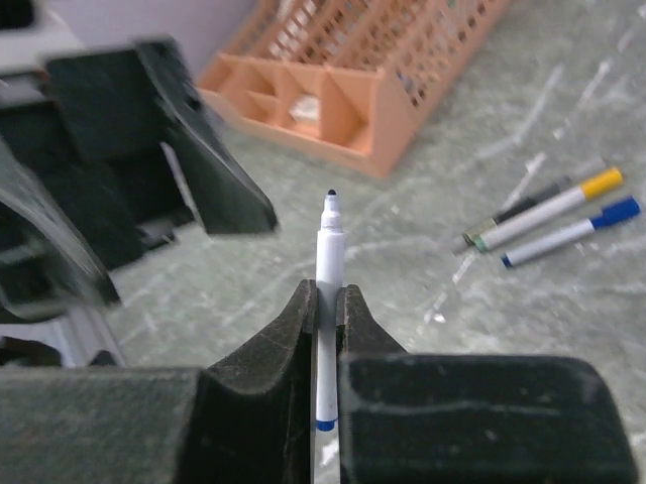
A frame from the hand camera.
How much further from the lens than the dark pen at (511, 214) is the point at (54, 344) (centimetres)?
About 29.6 cm further away.
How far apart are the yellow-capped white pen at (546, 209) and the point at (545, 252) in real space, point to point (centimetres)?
roughly 3.7 cm
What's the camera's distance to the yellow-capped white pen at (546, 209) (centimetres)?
34.5 cm, roughly.
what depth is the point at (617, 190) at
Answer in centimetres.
33.0 cm.
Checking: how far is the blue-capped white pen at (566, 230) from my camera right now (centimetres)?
I'd say 32.9 cm.
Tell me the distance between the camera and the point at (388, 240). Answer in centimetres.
42.6 cm from the camera.
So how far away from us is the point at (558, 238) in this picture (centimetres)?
Roughly 33.0 cm.
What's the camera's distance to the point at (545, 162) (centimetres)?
Somewhere near 37.5 cm.
